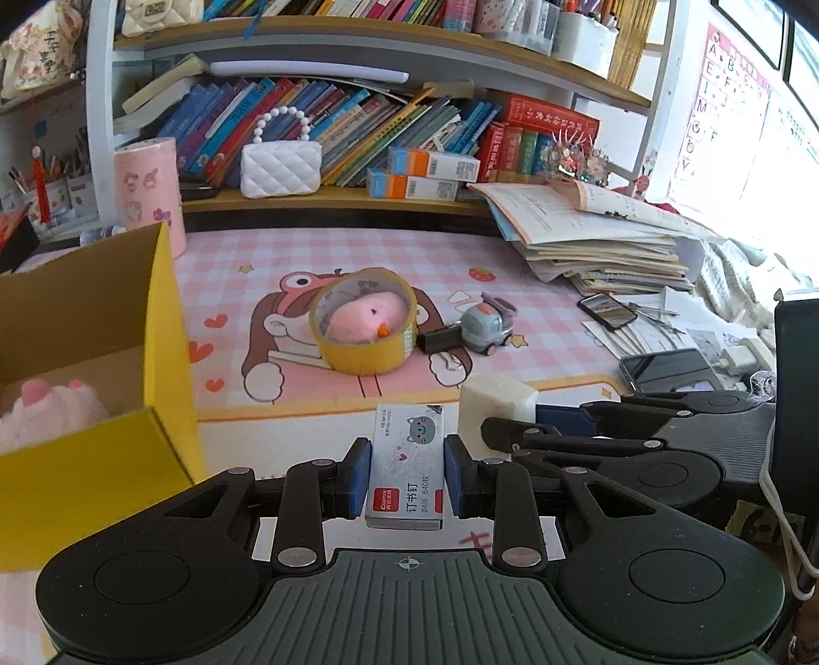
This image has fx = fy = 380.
between the grey toy car and the tape roll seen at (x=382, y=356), the smaller one irl is the grey toy car.
Sliding the pink plush toy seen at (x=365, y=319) over to the pink cylinder would move it in the image in this vertical direction: up.
To reach the pink plush toy, the pink cylinder would have to move horizontally in the image, toward the right.
